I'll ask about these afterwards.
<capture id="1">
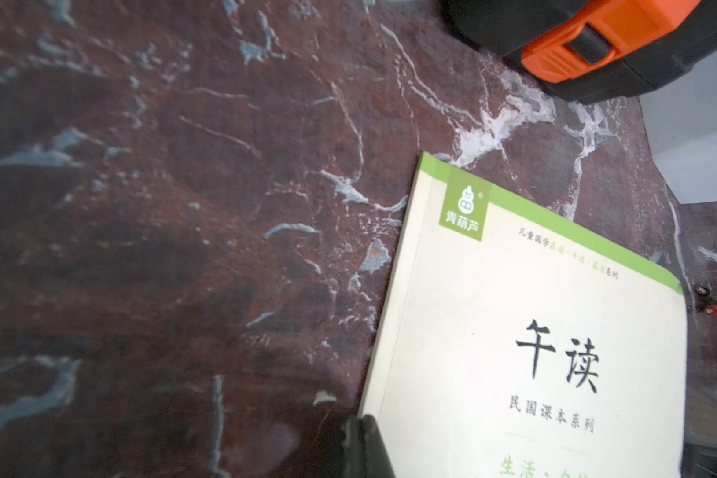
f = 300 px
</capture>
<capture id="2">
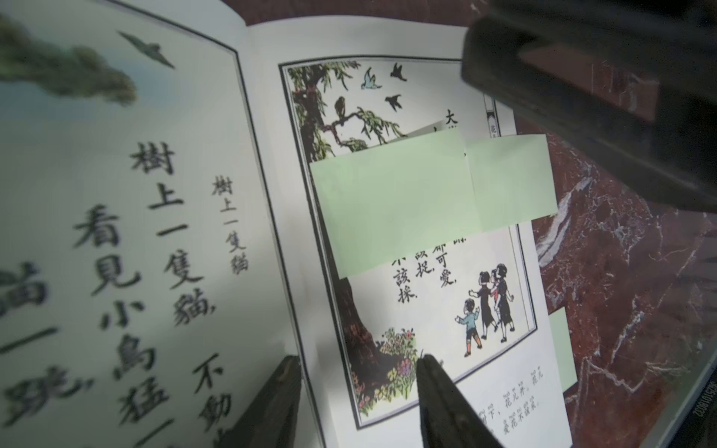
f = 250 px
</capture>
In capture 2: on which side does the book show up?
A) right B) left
B
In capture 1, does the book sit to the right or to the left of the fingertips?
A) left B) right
B
